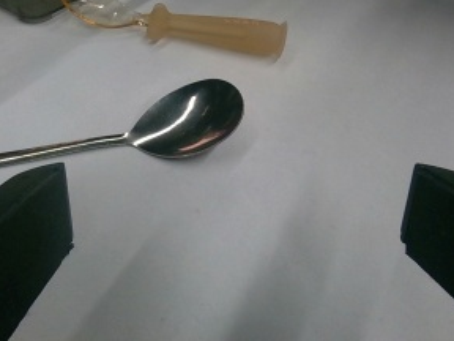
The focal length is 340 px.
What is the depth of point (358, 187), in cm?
15.7
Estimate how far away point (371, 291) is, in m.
0.129
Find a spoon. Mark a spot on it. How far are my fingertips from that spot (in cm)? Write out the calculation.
Where the fingertips would meet: pixel (234, 174), depth ≈ 11.4 cm
Spoon: pixel (249, 37), depth ≈ 19.4 cm
Ahead = object depth − fingertip depth = 19.4 − 11.4 = 8.0 cm
Right of the fingertips ≈ 1.6 cm
Down from the fingertips ≈ -7.2 cm
Distance = √(ahead² + right² + down²) = √(8.0² + 1.6² + (-7.2)²) = 10.9 cm
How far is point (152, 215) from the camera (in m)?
0.135
